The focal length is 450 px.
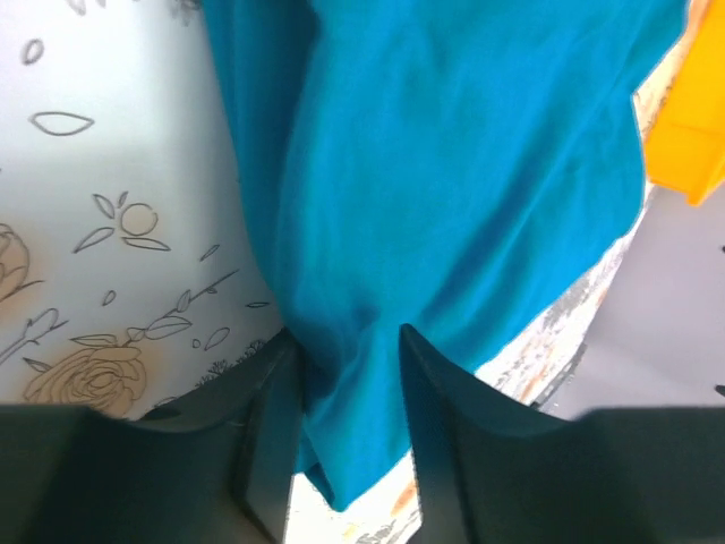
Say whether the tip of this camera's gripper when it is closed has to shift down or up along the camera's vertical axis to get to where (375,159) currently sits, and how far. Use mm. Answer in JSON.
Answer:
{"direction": "up", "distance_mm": 50}

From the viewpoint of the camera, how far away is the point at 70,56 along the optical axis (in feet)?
0.240

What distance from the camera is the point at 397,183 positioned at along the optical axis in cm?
13.4

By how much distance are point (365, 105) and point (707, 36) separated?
0.415 metres

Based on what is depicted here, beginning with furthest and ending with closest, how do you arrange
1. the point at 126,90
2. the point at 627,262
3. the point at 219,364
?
the point at 627,262 → the point at 219,364 → the point at 126,90

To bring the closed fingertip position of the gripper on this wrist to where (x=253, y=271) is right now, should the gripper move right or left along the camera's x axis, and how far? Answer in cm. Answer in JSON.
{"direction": "left", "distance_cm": 2.7}

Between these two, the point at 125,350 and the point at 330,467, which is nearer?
the point at 125,350

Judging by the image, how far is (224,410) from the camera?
74 millimetres

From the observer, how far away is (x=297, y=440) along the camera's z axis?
0.412 ft

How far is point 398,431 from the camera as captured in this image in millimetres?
178

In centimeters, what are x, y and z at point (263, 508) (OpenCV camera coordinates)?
(-1.7, 4.4, 8.3)

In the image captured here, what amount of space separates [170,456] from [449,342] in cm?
15.5

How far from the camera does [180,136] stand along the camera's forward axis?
0.093 meters

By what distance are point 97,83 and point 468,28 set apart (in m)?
0.099

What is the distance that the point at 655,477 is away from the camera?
2.9cm

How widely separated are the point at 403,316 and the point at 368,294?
0.084 feet

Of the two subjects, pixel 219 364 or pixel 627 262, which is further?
pixel 627 262

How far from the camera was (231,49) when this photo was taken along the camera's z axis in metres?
0.087

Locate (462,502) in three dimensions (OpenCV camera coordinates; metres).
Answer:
(0.014, 0.030, 0.058)

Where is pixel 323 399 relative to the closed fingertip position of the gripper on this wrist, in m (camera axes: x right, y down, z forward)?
(-0.008, 0.020, -0.013)

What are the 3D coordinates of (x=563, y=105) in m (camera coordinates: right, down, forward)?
(0.087, -0.070, 0.182)

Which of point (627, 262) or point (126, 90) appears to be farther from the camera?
point (627, 262)

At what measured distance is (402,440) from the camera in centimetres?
18.2

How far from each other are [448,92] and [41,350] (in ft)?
0.407

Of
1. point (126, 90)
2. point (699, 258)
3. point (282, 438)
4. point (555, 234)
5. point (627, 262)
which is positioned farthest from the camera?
point (627, 262)

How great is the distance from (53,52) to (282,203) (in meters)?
0.050

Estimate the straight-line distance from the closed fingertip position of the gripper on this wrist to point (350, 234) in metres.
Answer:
0.037
